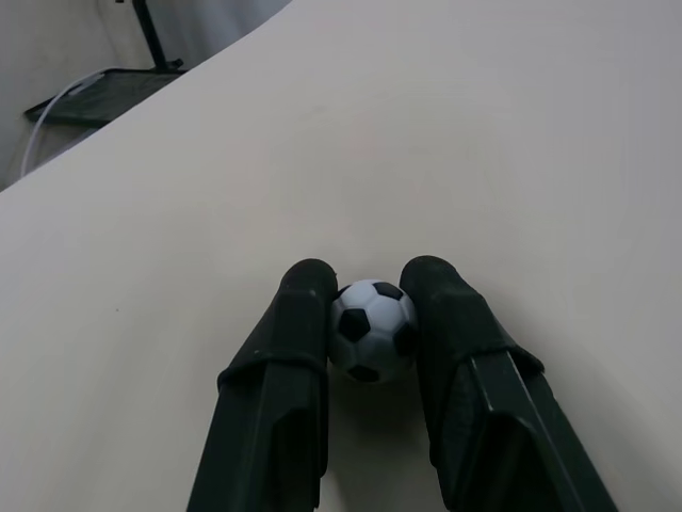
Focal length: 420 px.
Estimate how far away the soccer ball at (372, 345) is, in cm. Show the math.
Physical size ≈ 2.0 cm
Endpoints: (370, 382), (376, 280)
Apparent size = √((376 - 370)² + (382 - 280)²) = 102 px
Depth = focal length · physical size / apparent size = 420 · 2.0 / 102 = 8.2 cm
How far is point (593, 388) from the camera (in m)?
0.09
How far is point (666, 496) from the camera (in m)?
0.07
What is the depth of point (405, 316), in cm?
8.2
